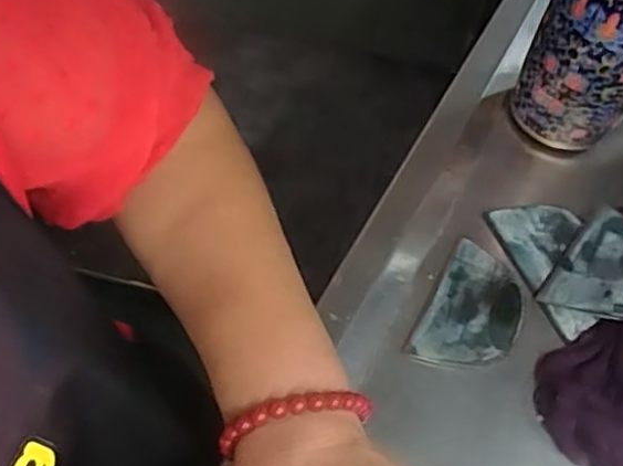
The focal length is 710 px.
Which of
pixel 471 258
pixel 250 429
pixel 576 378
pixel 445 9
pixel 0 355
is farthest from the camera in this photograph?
pixel 445 9

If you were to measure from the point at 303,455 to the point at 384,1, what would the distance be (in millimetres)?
1535

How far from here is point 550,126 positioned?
0.498 meters

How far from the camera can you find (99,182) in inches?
13.22

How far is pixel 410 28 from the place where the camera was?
1.622 m

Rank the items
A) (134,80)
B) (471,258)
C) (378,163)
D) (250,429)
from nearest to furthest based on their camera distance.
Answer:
1. (250,429)
2. (134,80)
3. (471,258)
4. (378,163)

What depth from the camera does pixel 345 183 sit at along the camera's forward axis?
48.85 inches

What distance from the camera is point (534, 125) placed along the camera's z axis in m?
0.508

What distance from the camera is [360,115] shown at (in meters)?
1.306

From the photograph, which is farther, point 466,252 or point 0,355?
point 466,252

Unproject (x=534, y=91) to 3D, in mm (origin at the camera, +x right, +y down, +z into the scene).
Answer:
(152, -97, 490)

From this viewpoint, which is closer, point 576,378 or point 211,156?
point 211,156

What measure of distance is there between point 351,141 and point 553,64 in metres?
0.809

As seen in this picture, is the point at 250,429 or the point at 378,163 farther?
the point at 378,163

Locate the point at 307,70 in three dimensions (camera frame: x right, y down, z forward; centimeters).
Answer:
(-0.8, -31.6, 137.3)

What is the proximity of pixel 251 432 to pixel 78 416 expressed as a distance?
7.4 centimetres

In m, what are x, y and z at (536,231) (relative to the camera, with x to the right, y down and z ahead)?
(0.147, -0.001, 0.469)

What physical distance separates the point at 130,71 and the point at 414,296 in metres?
0.221

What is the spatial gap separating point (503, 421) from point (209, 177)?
0.720 ft

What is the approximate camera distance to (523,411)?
0.412 meters

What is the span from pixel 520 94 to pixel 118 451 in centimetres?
35.9

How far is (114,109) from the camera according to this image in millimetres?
318

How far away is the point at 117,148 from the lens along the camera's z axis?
330mm
